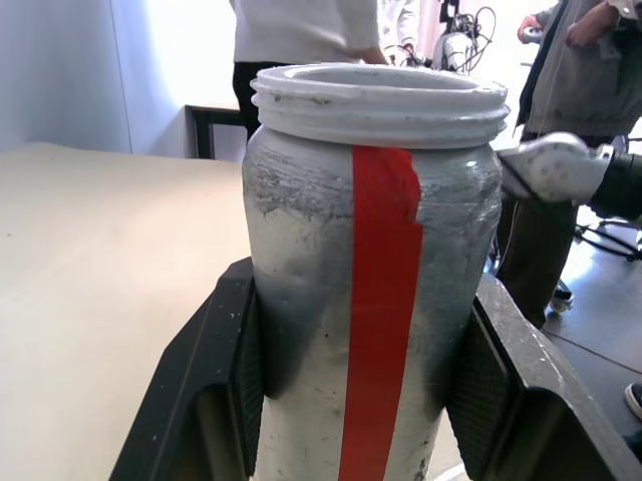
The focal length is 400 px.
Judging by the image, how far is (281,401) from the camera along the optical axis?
78mm

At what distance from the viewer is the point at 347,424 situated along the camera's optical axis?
0.246 ft

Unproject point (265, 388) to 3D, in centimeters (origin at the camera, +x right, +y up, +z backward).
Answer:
(-1.1, -3.0, -8.1)

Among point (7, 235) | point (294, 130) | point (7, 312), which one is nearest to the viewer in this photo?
point (294, 130)

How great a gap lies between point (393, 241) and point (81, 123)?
3.231 ft

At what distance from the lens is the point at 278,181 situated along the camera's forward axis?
62 mm

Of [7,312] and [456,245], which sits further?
[7,312]

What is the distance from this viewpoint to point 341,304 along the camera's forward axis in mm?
63

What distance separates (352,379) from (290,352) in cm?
1.2

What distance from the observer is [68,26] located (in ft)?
2.621

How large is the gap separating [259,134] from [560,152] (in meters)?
0.398

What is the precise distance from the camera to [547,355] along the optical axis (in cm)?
6.1

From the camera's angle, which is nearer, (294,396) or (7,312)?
(294,396)

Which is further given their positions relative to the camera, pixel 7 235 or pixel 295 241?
pixel 7 235

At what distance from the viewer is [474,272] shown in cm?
6.5

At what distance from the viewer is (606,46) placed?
0.982 meters

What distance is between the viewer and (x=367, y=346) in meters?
0.065

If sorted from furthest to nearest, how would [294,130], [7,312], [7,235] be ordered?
[7,235], [7,312], [294,130]

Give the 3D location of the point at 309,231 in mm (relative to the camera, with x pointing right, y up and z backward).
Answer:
(-2, 1, -60)

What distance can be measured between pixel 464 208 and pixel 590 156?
39.9 cm

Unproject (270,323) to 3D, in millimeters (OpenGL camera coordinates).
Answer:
(-9, -15, -73)
